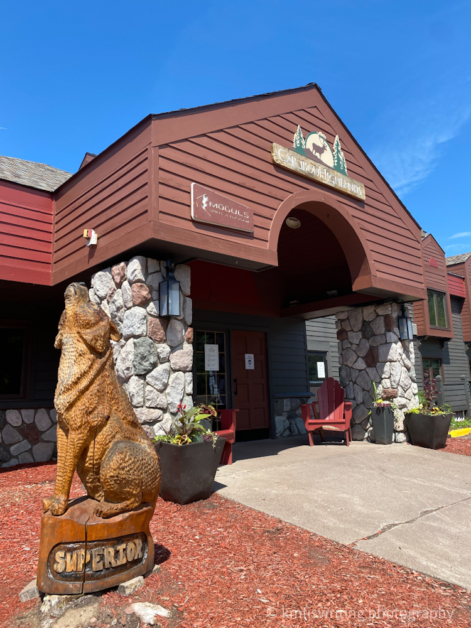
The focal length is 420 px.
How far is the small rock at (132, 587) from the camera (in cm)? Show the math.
Endpoints: (117, 592), (144, 581)
True span ~ 16.5 cm
Apparent span = sqrt((144 - 117)**2 + (592 - 581)**2) = 29 px
Depth = focal length * true span / apparent span = 420 * 16.5 / 29 = 239.0 cm
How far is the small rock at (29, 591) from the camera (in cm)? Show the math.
Endpoints: (18, 594), (37, 588)
True span ~ 11.7 cm
Apparent span = sqrt((37 - 18)**2 + (594 - 588)**2) = 20 px
Depth = focal length * true span / apparent span = 420 * 11.7 / 20 = 245.7 cm
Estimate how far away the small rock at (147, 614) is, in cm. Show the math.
Endpoints: (130, 605), (168, 616)
True span ~ 21.2 cm
Apparent span = sqrt((168 - 130)**2 + (616 - 605)**2) = 40 px
Depth = focal length * true span / apparent span = 420 * 21.2 / 40 = 222.6 cm
